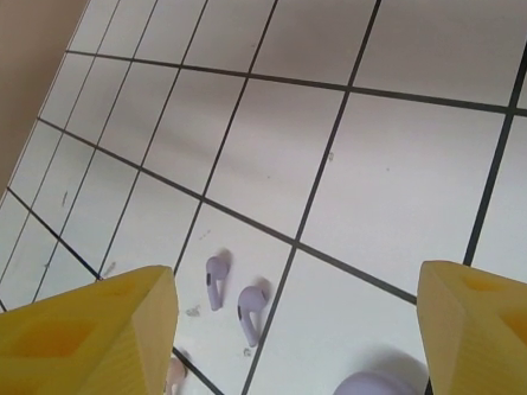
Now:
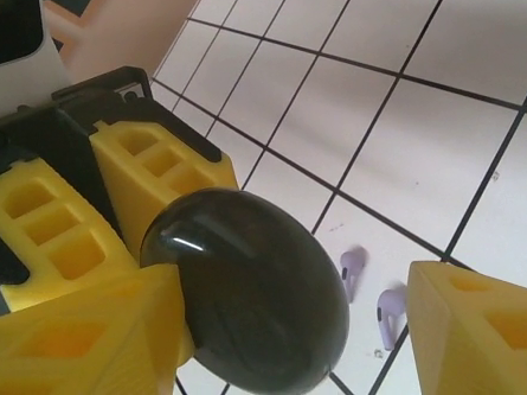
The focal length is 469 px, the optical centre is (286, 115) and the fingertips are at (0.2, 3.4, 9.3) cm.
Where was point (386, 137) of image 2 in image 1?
[243, 135]
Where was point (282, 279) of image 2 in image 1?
out of view
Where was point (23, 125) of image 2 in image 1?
out of view
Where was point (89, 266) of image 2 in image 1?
out of view
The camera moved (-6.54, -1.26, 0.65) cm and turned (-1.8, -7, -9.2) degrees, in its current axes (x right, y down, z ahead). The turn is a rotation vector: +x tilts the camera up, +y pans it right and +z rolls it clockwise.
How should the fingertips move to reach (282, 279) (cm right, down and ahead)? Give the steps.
Same point in image 1: out of view, so can't triangulate
Estimated depth ~ 8.3 cm
Right of the camera = (x - centre x) * depth / focal length = (282 - 286) * 8.3 / 469 = -0.1 cm
Down from the camera = (y - centre y) * depth / focal length = (279 - 115) * 8.3 / 469 = 2.9 cm
Offset = (right, down, depth) - fingertips = (-0.1, 2.9, 8.3) - (0.2, 3.4, 9.3) = (-0.3, -0.5, -1.0) cm
Between the fingers? yes
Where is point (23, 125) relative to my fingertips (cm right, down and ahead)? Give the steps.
Same point in image 1: out of view, so can't triangulate
Estimated depth ~ 13.8 cm
Right of the camera = (x - centre x) * depth / focal length = (23 - 286) * 13.8 / 469 = -7.7 cm
Down from the camera = (y - centre y) * depth / focal length = (125 - 115) * 13.8 / 469 = 0.3 cm
Offset = (right, down, depth) - fingertips = (-7.7, 0.3, 13.8) - (0.2, 3.4, 9.3) = (-7.9, -3.1, 4.5) cm
Between the fingers? no
